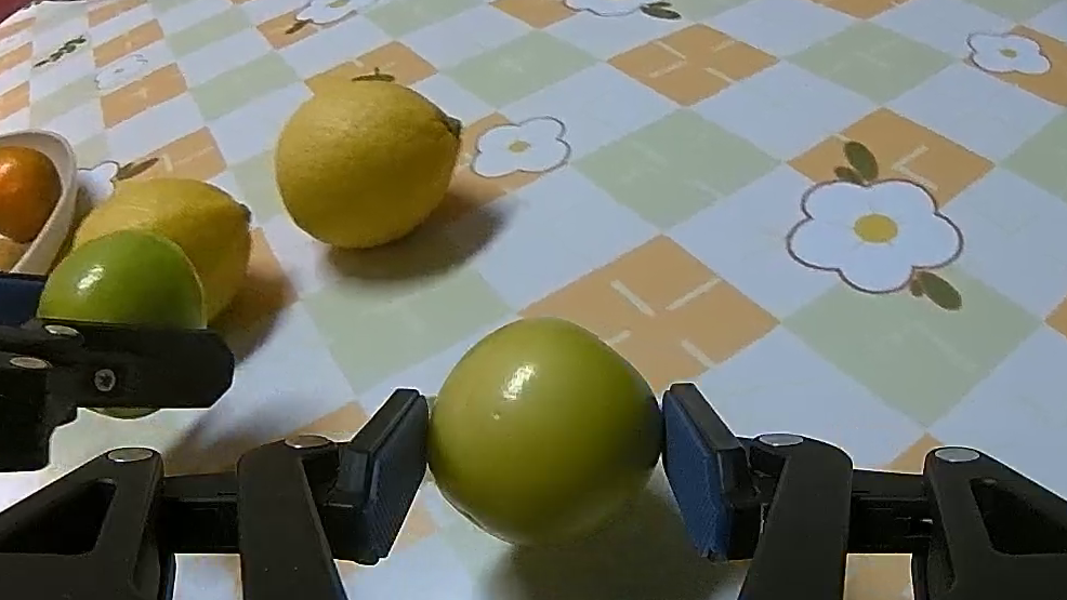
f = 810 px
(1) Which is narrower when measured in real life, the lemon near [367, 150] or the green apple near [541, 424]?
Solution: The green apple
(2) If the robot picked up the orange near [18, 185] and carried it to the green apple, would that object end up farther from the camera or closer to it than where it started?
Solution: Closer
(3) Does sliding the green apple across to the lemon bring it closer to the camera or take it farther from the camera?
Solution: Farther
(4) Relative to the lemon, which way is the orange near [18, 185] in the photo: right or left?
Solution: Left
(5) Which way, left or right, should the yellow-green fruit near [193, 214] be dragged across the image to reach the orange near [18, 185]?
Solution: Left
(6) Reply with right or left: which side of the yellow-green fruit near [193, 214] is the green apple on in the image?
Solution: Right
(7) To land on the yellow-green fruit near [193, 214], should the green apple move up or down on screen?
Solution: Up
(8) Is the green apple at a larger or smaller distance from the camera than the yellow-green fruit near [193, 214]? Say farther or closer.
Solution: Closer
